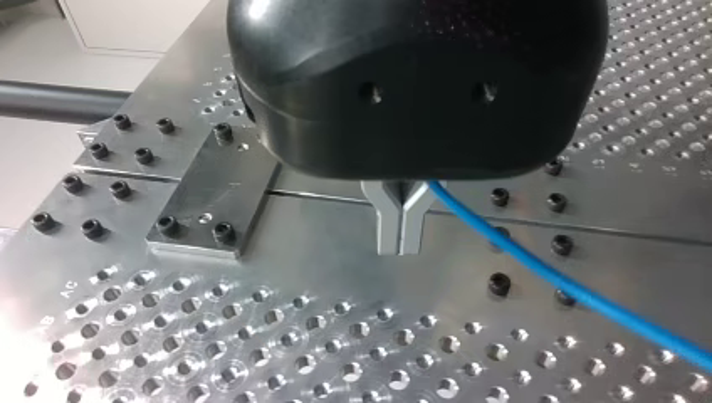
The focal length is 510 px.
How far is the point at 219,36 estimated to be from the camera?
417mm

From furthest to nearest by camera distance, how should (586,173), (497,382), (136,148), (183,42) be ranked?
(183,42) > (136,148) > (586,173) > (497,382)

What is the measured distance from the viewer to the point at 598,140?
317 mm

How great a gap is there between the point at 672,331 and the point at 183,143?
284 millimetres

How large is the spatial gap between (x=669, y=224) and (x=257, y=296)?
0.215 meters

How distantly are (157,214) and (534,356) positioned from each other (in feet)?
0.676

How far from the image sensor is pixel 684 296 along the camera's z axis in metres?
0.238

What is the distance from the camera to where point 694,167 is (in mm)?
298

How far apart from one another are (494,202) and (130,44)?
1.689m

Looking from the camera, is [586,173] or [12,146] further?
[12,146]

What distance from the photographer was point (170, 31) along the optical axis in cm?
158.7

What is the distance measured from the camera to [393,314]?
23.5 cm

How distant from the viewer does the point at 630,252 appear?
25.7 cm

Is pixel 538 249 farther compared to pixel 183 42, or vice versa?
pixel 183 42

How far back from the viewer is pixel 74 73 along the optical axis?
1.608 meters

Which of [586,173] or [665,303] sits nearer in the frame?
[665,303]

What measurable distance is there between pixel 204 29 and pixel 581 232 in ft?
1.097

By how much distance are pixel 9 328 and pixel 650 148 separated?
1.174 feet

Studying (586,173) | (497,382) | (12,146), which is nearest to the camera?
(497,382)

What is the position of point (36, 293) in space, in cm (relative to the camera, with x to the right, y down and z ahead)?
(-15.7, 3.7, 24.7)

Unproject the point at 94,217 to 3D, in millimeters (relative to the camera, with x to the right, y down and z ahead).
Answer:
(-146, 0, 280)

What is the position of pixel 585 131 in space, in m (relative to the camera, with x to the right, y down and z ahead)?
(0.141, -0.054, 0.323)

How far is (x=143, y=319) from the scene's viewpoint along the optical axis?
23.6 centimetres
